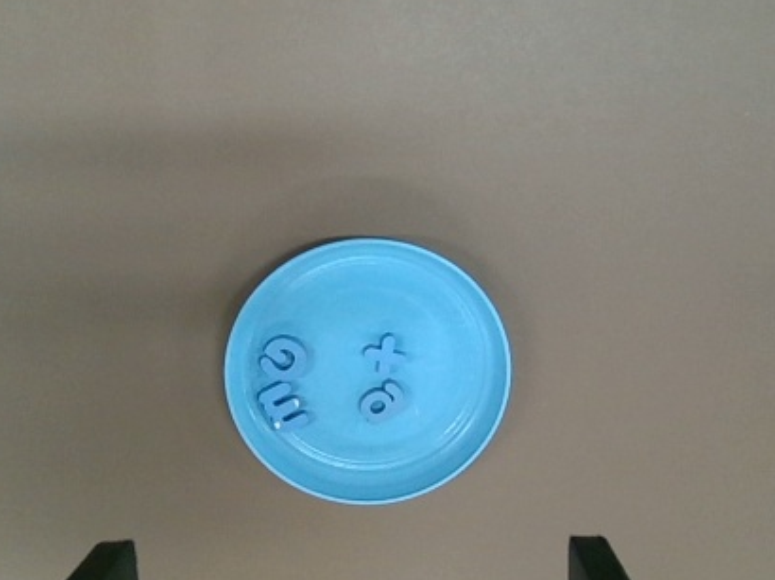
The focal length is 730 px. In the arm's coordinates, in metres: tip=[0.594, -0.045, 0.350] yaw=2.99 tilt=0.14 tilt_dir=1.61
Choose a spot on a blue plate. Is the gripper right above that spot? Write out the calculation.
Blue plate: at (369, 352)
Where the gripper would land: (365, 247)
Gap right in the picture ≈ 0.001 m
Gap up in the picture ≈ -0.078 m
Picture right, in the arm's axes = (cos(yaw), sin(yaw)) = (cos(2.99), sin(2.99)) = (-0.989, 0.151)
Picture up, in the arm's axes = (-sin(yaw), cos(yaw)) = (-0.151, -0.989)
Move = gap right · picture right + gap up · picture up = 0.001 · (-0.989, 0.151) + (-0.078) · (-0.151, -0.989) = (0.011, 0.077) m
New position = tip + move = (0.594, -0.045) + (0.011, 0.077) = (0.605, 0.032) m
Distance to move = √(0.011² + 0.077²) = 0.078 m
Lined up (within 0.02 m)? 0.078 ≥ 0.02, so no
